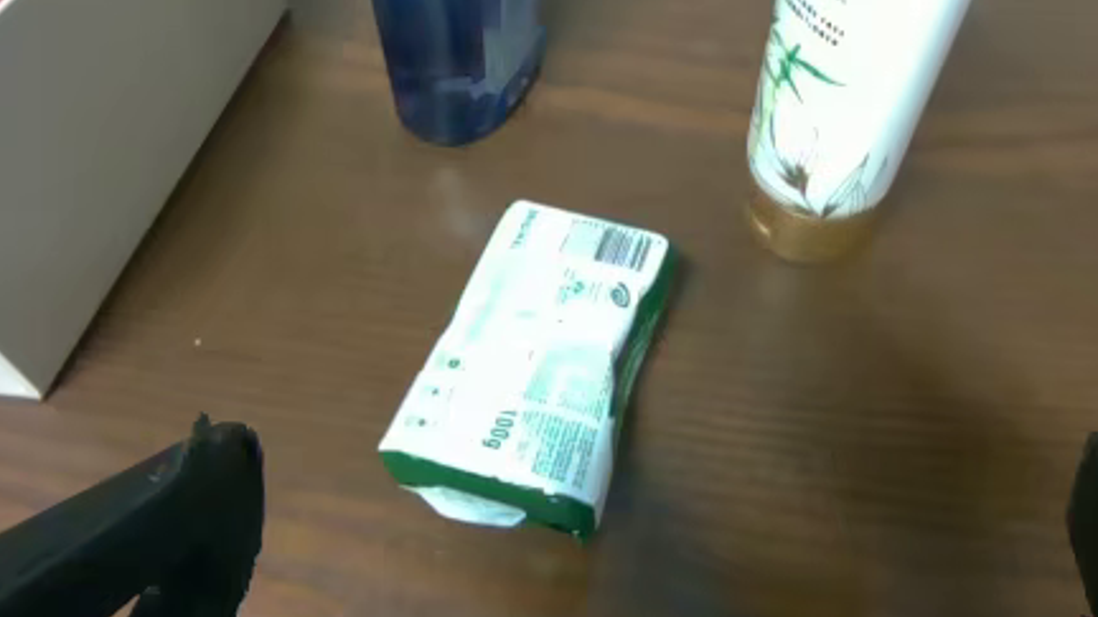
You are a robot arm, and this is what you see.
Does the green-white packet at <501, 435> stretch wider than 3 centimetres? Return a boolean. true
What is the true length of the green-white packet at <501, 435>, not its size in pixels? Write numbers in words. nine centimetres
